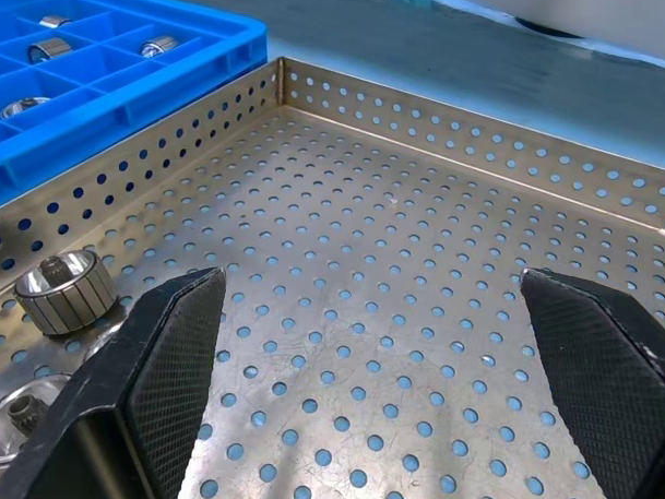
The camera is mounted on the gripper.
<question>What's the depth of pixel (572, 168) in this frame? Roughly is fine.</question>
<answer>about 28 centimetres</answer>
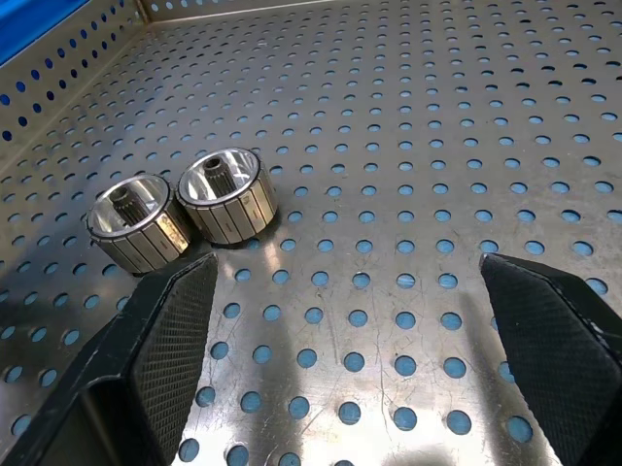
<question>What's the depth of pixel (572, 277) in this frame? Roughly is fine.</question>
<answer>about 8 centimetres</answer>
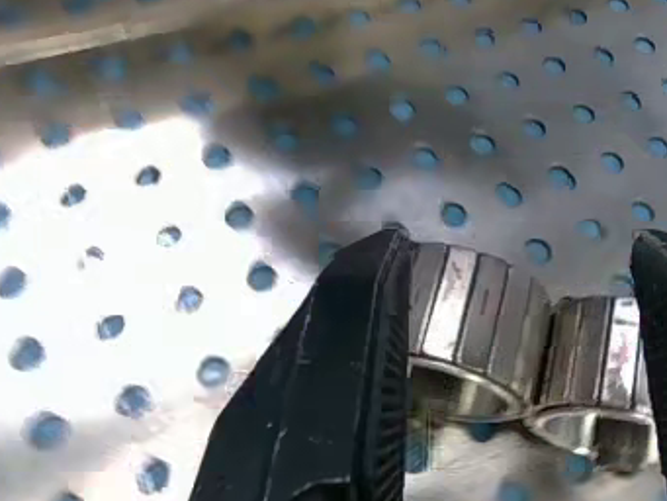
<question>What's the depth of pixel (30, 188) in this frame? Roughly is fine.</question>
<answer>about 15 centimetres</answer>
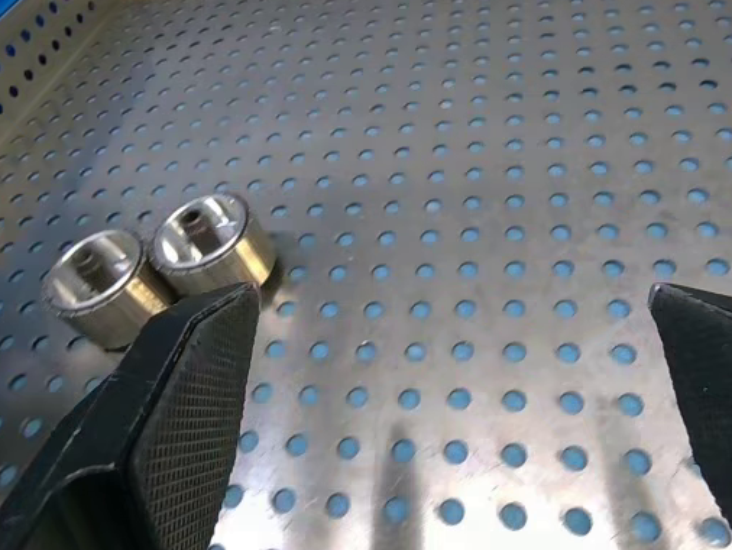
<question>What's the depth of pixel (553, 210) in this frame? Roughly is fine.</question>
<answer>about 19 centimetres</answer>
